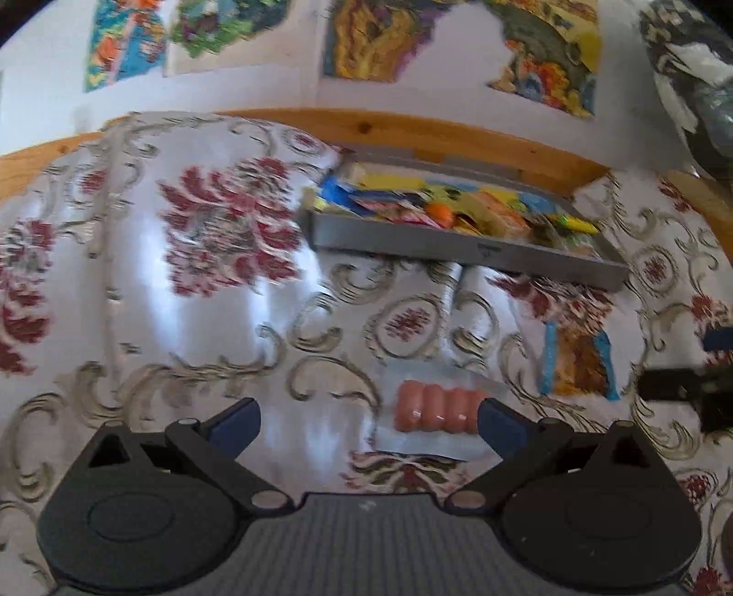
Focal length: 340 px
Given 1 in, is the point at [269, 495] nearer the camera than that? no
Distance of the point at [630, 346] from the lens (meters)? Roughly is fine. 0.28 m
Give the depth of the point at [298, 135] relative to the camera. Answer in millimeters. 402 mm
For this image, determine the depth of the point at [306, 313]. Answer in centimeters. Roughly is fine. 29 cm
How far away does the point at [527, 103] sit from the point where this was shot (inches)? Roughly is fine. 19 in
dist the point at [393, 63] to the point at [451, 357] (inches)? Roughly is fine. 20 in
